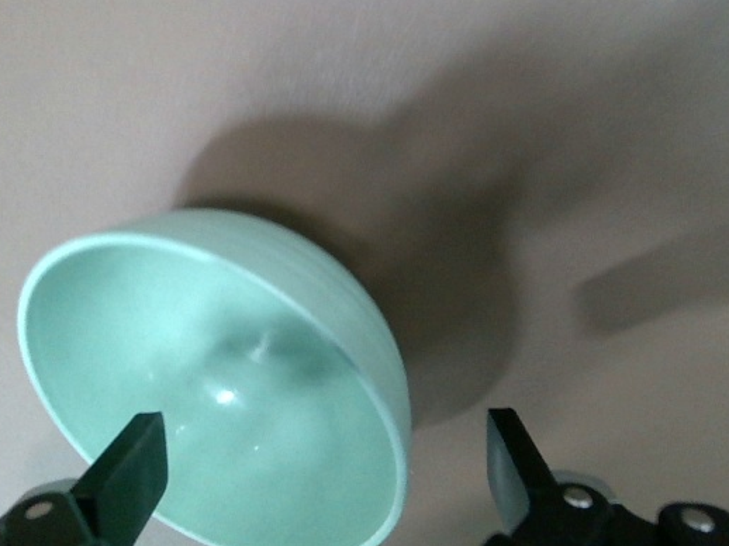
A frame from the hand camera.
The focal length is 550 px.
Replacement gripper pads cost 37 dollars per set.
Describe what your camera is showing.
A tilted mint-green bowl with a shiny inside sits against a plain pale surface, with dark shadows beside it and two black gripper fingers at the bottom.

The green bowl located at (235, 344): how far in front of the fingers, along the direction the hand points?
about 46 mm

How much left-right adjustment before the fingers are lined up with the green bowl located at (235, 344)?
left: 38 mm

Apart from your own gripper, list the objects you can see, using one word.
Bowl

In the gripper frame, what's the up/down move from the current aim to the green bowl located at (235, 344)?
up: 6 mm

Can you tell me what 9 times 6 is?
54

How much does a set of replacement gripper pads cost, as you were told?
37 dollars

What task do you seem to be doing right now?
Reaching for a bowl

